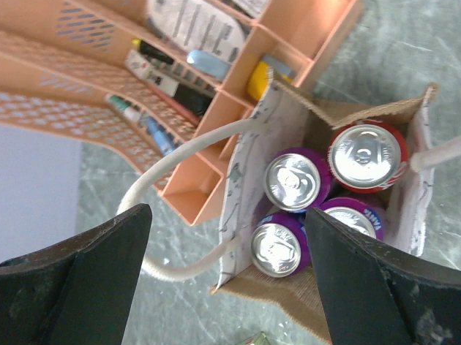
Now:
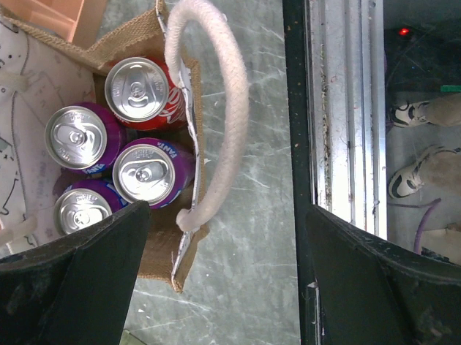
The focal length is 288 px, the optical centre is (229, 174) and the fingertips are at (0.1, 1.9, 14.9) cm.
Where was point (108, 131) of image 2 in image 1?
[321, 184]
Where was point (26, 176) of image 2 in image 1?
[243, 201]
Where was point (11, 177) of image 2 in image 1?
[234, 202]
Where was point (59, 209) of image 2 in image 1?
[256, 234]
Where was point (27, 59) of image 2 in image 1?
[274, 110]
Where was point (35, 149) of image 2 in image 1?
[253, 178]
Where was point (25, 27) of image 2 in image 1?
[285, 89]
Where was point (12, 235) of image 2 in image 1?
[224, 250]
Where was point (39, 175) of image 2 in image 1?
[249, 199]
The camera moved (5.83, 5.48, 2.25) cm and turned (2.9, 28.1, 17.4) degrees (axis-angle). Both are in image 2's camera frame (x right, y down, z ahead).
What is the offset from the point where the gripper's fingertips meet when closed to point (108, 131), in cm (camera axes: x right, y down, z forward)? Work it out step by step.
In image 1: (321, 184)
Lens distortion: small
Corrected for the turn = (321, 184) rotated by (-2.9, -28.1, -17.4) degrees = (179, 192)
Shift in x = 179 − 108 = 71 px
Pixels from centre = 179 − 229 = -50 px
Depth = (focal length × move right − pixels from centre × move ahead) ÷ shift = (288 × 5.83 − (-50) × 2.25) ÷ 71 = (1679.04 − (-112.5)) ÷ 71 = 1791.54 ÷ 71 = 25.2 cm
Right of the camera = (x − centre x) × depth ÷ focal length = (108 − 229) × 25.2 ÷ 288 = -10.6 cm
Down from the camera = (y − centre y) × depth ÷ focal length = (131 − 174) × 25.2 ÷ 288 = -3.8 cm
Offset = (right, down, depth) − fingertips = (-10.6, -3.8, 25.2) − (0.1, 1.9, 14.9) = (-10.7, -5.7, 10.3) cm
Would closing now pinch that exact spot? no
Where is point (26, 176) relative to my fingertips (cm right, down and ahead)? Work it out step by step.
In image 1: (243, 201)
Lens distortion: small
Corrected for the turn = (243, 201) rotated by (-2.9, -28.1, -17.4) degrees = (106, 236)
Shift in x = 106 − 26 = 80 px
Pixels from centre = 106 − 229 = -123 px
Depth = (focal length × move right − pixels from centre × move ahead) ÷ shift = (288 × 5.83 − (-123) × 2.25) ÷ 80 = (1679.04 − (-276.75)) ÷ 80 = 1955.79 ÷ 80 = 24.4 cm
Right of the camera ≈ -17.5 cm
Down from the camera ≈ 0.2 cm
Offset = (right, down, depth) − fingertips = (-17.5, 0.2, 24.4) − (0.1, 1.9, 14.9) = (-17.6, -1.7, 9.5) cm
Would closing now pinch that exact spot? no
